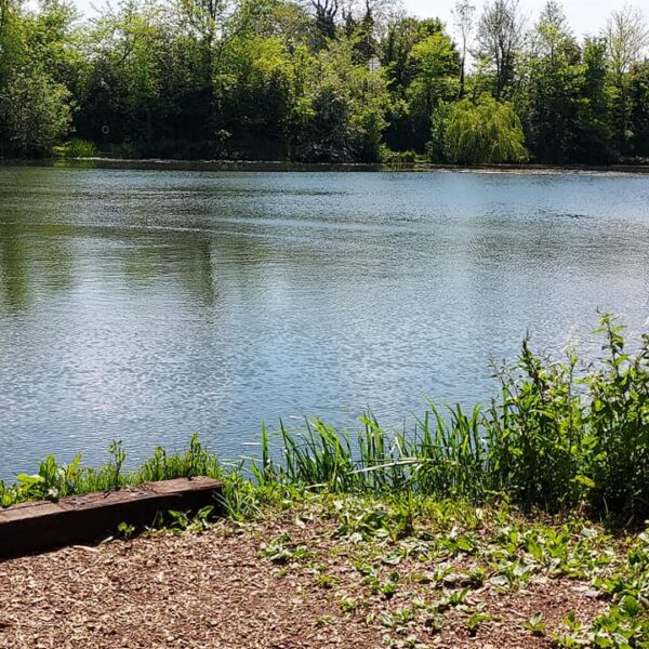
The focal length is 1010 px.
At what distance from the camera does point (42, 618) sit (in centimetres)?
287

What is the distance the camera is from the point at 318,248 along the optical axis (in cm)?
1443

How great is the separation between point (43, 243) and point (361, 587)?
468 inches

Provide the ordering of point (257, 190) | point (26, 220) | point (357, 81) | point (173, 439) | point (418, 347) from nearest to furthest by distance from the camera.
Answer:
point (173, 439), point (418, 347), point (26, 220), point (257, 190), point (357, 81)

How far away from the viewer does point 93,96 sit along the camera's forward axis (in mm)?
47969

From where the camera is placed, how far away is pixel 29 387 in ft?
20.3

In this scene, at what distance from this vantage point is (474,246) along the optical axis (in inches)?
594

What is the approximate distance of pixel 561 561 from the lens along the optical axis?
3.21 metres

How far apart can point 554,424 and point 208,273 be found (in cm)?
806

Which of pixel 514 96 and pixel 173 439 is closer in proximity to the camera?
pixel 173 439

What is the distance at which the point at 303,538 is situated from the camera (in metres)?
3.54

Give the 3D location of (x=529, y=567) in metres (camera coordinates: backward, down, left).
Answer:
(-3.17, 0.76, -0.64)

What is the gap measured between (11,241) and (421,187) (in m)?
17.3

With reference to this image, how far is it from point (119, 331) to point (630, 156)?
5241cm

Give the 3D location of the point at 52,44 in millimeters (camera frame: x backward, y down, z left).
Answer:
(-49062, -13570, 13202)

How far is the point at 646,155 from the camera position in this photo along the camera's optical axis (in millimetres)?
56719

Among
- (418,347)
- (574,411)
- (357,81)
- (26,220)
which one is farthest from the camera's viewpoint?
(357,81)

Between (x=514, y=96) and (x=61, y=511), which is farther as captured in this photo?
(x=514, y=96)

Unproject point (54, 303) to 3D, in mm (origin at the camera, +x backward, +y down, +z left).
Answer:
(-9406, -196, 2511)

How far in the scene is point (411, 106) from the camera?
5456cm

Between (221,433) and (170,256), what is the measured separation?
800cm

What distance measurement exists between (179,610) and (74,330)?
540cm

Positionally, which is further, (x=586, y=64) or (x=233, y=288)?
(x=586, y=64)
